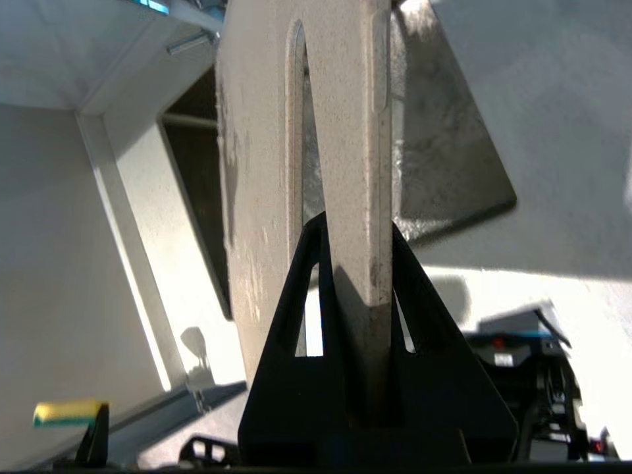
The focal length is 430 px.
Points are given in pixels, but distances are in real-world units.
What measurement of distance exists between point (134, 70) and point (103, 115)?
0.167 meters

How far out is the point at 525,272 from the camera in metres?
0.456

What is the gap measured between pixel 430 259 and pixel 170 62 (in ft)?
1.965

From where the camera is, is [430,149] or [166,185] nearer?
[430,149]

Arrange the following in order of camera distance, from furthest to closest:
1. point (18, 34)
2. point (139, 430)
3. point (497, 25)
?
1. point (139, 430)
2. point (18, 34)
3. point (497, 25)

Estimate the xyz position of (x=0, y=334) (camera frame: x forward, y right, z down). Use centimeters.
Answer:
(64.5, -49.3, 15.3)

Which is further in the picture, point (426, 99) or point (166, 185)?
point (166, 185)

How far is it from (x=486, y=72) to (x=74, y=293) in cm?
73.0

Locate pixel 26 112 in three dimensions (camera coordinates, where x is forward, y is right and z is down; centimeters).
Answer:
(79.5, -55.7, -23.9)

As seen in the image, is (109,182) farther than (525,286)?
Yes

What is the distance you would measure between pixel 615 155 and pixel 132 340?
78.0cm

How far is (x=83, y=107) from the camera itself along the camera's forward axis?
32.75 inches

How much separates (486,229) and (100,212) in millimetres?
714

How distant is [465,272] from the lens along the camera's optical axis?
0.494m

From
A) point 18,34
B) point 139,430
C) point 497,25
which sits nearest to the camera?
point 497,25

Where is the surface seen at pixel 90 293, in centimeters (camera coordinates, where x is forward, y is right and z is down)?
(76.3, -41.3, 10.4)

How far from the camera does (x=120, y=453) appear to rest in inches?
28.88

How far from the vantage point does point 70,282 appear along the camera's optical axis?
744mm

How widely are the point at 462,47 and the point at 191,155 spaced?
530 mm

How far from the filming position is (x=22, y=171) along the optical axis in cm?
75.6

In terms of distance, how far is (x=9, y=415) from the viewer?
2.028 ft

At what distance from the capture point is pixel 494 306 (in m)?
0.479

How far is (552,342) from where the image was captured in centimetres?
44.8
